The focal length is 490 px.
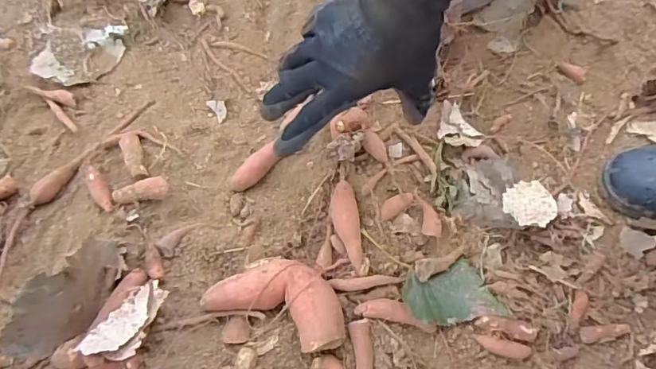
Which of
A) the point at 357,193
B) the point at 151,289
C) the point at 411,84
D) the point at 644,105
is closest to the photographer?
the point at 411,84

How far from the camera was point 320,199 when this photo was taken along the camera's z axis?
0.455 m

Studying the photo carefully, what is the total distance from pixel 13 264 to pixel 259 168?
0.820ft

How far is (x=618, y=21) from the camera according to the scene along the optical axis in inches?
22.19

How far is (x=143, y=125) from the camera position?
1.690 feet

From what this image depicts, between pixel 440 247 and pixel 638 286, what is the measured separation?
170 millimetres

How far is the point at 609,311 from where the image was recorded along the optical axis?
0.417m

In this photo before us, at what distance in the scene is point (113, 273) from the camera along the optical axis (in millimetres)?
435

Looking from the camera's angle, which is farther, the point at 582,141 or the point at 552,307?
the point at 582,141

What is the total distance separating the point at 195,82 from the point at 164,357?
29.2cm

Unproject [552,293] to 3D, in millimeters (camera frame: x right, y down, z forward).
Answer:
(193, 94, 418)

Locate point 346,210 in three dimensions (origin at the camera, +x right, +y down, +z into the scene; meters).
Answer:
(0.017, 0.023, 0.434)

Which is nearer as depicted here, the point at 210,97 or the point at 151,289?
the point at 151,289

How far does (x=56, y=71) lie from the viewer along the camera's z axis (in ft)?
1.819

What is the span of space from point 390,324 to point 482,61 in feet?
1.016

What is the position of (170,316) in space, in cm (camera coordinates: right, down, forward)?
(-13.6, 11.4, 42.0)

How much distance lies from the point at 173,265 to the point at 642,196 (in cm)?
42.7

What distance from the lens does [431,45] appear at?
342 millimetres

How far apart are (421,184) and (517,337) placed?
0.157m

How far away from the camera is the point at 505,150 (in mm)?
484

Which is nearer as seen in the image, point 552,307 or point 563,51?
point 552,307

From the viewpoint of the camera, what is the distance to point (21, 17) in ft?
1.999

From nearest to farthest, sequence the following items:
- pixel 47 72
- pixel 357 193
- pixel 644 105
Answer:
pixel 357 193 → pixel 644 105 → pixel 47 72
